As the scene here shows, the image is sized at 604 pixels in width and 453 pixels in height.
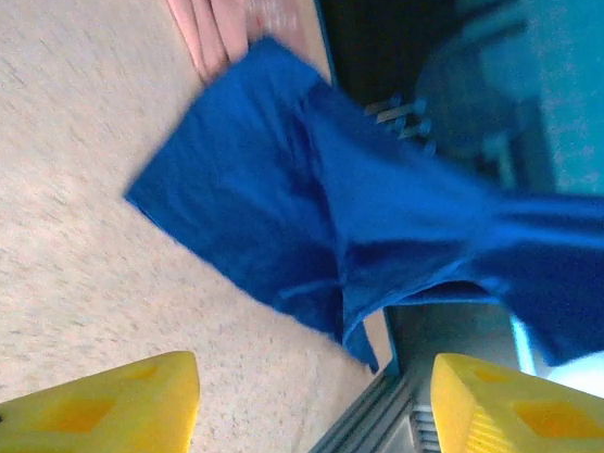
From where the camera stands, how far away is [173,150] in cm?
42.1

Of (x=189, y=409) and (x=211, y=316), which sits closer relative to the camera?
(x=189, y=409)

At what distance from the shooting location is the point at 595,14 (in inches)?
20.74

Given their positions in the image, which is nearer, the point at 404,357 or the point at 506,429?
the point at 506,429

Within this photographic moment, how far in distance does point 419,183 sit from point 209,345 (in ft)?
0.870

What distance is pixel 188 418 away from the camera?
0.089 metres

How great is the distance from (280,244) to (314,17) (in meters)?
0.411

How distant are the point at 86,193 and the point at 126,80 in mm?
118

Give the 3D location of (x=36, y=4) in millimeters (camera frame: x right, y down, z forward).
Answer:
(-212, -177, 334)

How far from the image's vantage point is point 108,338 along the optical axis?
0.344m

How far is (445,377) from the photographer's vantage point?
0.276ft

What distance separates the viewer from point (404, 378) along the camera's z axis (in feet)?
2.500

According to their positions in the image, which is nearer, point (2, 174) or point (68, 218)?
point (2, 174)

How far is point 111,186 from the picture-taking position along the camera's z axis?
36.5 centimetres

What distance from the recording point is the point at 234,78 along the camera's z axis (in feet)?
1.548

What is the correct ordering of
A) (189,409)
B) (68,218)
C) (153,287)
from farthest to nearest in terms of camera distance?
(153,287), (68,218), (189,409)

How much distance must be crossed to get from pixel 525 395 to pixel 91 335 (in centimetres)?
33.7

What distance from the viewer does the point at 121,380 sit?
76 millimetres

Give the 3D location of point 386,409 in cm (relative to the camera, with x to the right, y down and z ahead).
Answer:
(13.8, 29.9, 69.3)

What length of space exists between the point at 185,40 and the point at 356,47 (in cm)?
36.0

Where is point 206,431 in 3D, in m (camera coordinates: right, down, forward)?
(-0.091, 0.196, 0.407)

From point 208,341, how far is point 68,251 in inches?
6.31

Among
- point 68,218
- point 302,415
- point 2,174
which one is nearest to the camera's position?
point 2,174
